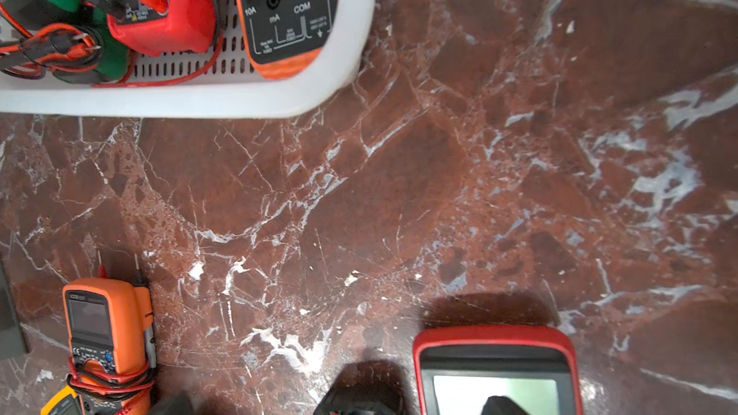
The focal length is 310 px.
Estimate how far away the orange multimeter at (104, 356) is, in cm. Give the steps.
Actual span ≈ 8.4 cm
Edge pixels: (70, 359), (154, 354)
Span in the image = √((154 - 70)² + (359 - 354)²) = 84 px
Distance = focal length · actual span / span in the image = 310 · 8.4 / 84 = 31.0 cm
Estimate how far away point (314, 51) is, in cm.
19.0
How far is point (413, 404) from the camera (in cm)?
23.2
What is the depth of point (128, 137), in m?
0.31
